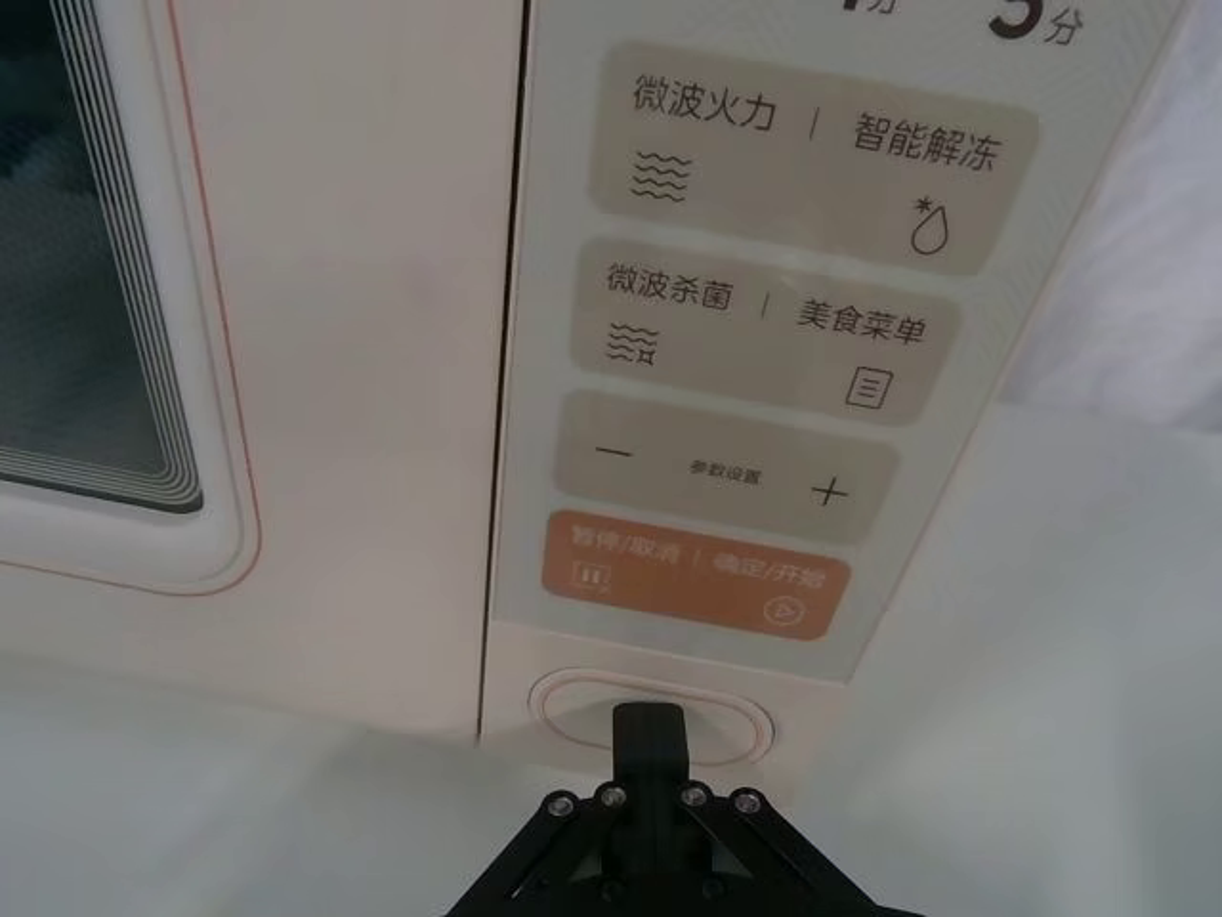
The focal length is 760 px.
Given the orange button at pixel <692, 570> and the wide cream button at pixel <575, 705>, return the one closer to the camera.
orange button

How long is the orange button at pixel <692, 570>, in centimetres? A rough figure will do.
6

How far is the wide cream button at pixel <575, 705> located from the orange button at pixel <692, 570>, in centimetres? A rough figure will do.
5

